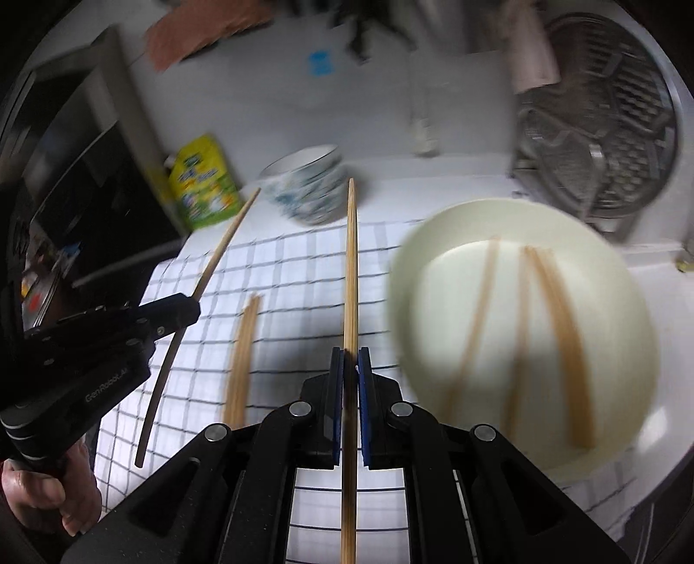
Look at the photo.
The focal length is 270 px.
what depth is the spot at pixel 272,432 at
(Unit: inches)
2.6 in
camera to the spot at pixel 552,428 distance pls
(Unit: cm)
15.5 cm
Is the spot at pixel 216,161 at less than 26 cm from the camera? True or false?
False
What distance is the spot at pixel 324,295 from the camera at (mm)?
314 mm
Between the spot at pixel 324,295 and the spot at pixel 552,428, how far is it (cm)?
28.1 cm
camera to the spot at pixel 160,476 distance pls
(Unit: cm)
4.4 cm
